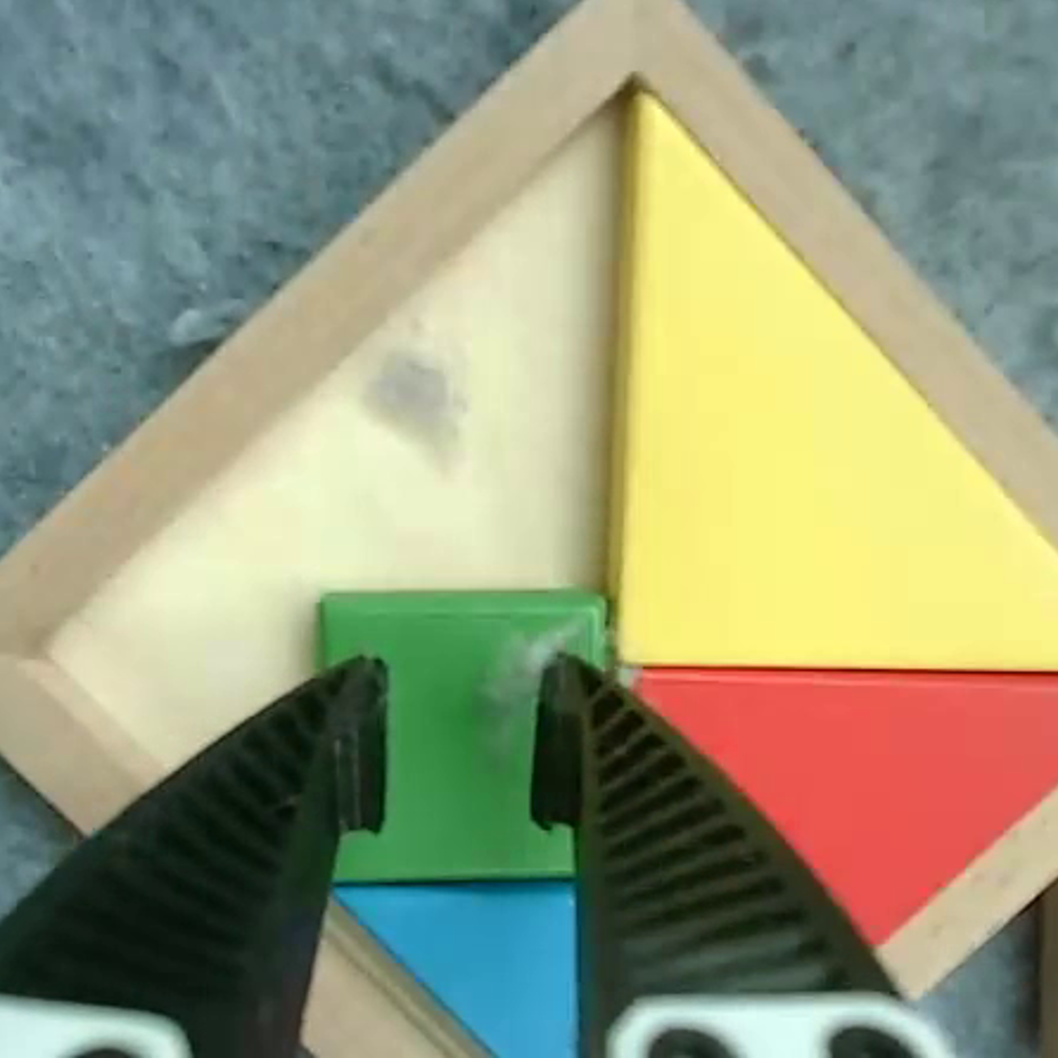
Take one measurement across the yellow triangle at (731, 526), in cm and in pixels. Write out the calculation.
Real size ≈ 4.5 cm
Edge pixels: (623, 624), (900, 376)
Apparent size = √((900 - 623)² + (624 - 376)²) = 372 px
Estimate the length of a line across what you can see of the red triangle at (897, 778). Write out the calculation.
Real size ≈ 3.3 cm
Edge pixels: (895, 931), (899, 675)
Apparent size = √((899 - 895)² + (931 - 675)²) = 256 px
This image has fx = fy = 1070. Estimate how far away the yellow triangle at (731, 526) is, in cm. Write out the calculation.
Depth = focal length · real size / apparent size = 1070 · 4.5 / 372 = 12.9 cm
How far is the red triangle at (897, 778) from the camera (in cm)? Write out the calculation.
Depth = focal length · real size / apparent size = 1070 · 3.3 / 256 = 13.8 cm
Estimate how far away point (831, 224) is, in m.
0.128
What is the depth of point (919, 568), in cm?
13.2
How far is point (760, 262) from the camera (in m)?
0.128
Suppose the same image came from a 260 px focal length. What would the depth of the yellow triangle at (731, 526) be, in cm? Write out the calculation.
Depth = focal length · real size / apparent size = 260 · 4.5 / 372 = 3.1 cm
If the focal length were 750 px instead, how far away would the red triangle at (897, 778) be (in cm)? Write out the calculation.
Depth = focal length · real size / apparent size = 750 · 3.3 / 256 = 9.7 cm
